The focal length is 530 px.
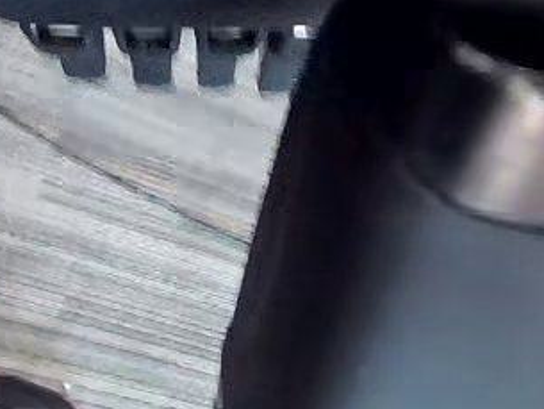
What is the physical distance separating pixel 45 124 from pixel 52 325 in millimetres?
210

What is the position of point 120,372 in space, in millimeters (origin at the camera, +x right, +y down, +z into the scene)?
(-166, 182, 579)

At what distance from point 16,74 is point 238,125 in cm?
24.4

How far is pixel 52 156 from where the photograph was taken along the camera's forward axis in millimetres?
517

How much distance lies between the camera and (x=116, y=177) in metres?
0.55

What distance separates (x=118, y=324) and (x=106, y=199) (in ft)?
0.45

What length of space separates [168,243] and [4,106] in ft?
0.74

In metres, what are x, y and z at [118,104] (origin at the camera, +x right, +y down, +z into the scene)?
(-0.163, -0.105, 0.539)

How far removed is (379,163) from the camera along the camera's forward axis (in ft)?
0.15

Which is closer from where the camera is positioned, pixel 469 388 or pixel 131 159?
pixel 469 388

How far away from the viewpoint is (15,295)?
0.52 metres

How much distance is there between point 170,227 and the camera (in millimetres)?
581

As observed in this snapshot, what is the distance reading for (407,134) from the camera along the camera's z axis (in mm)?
44

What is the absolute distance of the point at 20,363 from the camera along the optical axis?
0.53 meters

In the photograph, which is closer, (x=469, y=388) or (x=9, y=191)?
(x=469, y=388)

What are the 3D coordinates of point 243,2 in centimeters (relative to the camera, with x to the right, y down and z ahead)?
(-0.4, -2.6, 6.6)

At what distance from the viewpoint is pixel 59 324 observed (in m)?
0.54

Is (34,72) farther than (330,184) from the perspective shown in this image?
Yes

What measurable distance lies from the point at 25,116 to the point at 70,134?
0.155 feet

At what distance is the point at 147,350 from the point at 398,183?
58.8 cm

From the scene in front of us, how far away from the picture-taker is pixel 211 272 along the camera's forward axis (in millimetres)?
609
